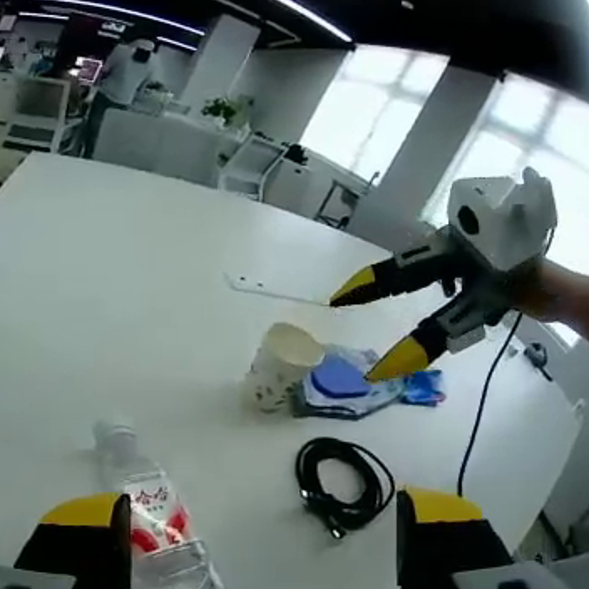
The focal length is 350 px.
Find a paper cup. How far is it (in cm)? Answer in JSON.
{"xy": [285, 357], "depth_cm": 36.0}
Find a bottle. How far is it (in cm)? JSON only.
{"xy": [174, 578], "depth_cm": 17.5}
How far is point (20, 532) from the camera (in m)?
0.17
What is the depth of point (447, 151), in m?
2.48
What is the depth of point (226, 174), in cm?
241.9
